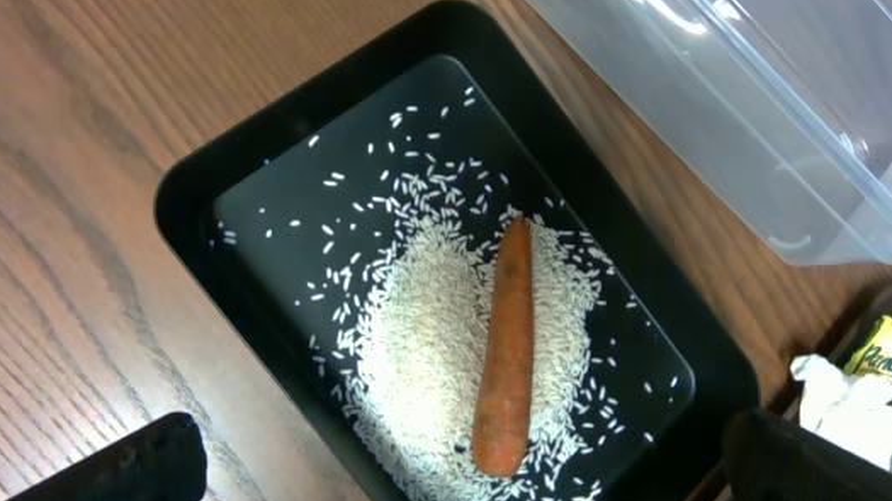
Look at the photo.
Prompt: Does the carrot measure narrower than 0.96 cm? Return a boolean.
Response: false

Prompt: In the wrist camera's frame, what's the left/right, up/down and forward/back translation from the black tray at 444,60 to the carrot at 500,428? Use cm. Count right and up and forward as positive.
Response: [2.8, -19.0, -4.4]

